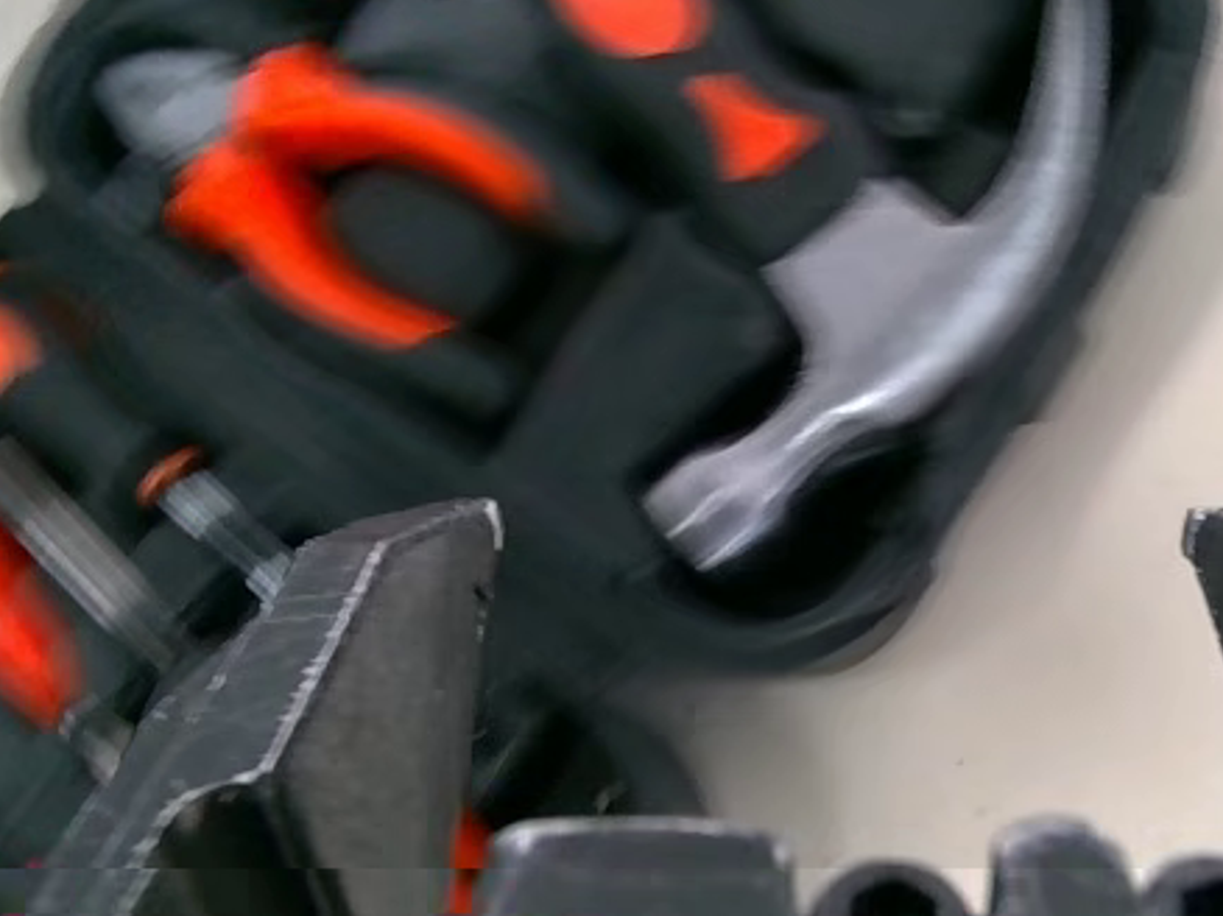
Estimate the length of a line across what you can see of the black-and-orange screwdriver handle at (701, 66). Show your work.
Real size: about 2.7 cm
Edge pixels: (632, 136), (745, 23)
Size in pixels = sqrt((745 - 632)^2 + (136 - 23)^2) = 160 px
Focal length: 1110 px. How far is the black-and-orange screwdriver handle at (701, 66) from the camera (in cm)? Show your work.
Distance = focal length * real size / size in pixels = 1110 * 2.7 / 160 = 18.7 cm
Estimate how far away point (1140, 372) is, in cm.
17.6
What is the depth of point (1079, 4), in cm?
17.0
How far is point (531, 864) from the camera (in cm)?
5.2
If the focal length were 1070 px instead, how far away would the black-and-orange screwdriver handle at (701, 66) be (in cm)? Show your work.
Distance = focal length * real size / size in pixels = 1070 * 2.7 / 160 = 18.1 cm
